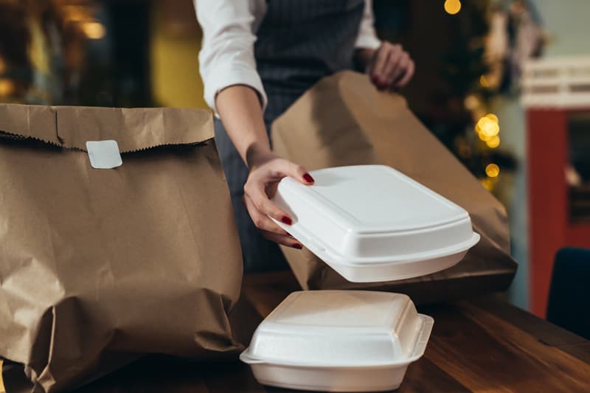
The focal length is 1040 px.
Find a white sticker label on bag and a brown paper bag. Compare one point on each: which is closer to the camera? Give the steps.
White sticker label on bag: at (104, 154), depth ~ 117.5 cm
Brown paper bag: at (405, 149), depth ~ 146.1 cm
Compare the depths: 117.5 < 146.1
Answer: white sticker label on bag
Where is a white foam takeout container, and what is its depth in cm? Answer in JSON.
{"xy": [375, 223], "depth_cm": 113.3}
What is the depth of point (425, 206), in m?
1.193
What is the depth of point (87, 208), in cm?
114.2
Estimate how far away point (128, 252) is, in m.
1.129
